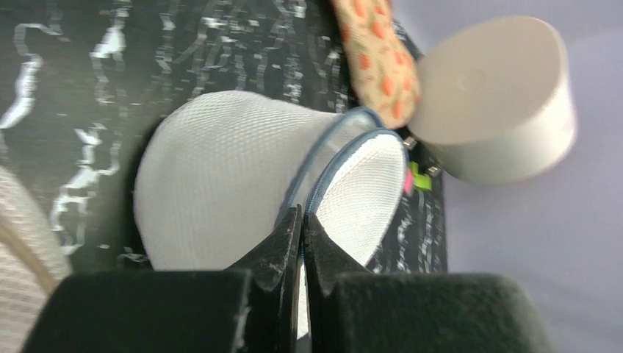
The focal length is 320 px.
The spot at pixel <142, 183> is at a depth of 209 millimetres.
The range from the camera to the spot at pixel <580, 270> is 594 millimetres.
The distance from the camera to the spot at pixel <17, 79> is 176 millimetres.
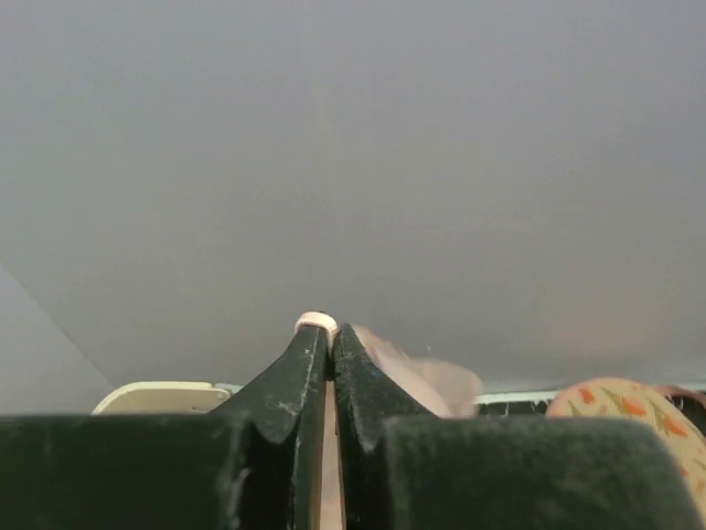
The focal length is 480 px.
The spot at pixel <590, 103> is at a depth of 399 millimetres.
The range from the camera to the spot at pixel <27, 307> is 548 millimetres.
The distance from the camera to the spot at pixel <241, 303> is 571 millimetres.
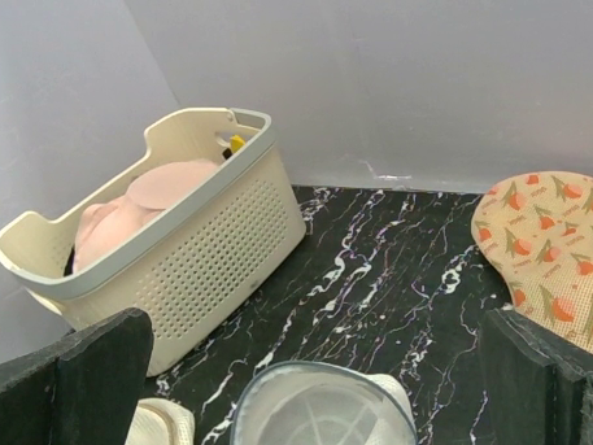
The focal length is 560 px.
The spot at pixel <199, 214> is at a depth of 703 millimetres.
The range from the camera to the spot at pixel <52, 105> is 910 millimetres.
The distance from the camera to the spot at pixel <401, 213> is 836 millimetres.
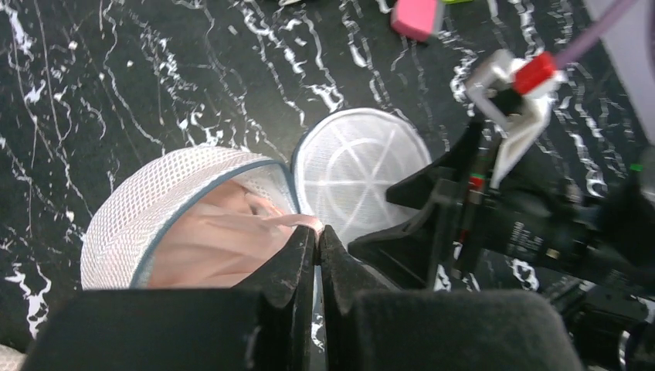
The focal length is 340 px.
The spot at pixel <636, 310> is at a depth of 402 millimetres.
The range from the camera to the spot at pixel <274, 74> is 337 millimetres.
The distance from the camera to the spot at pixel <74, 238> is 283 millimetres.
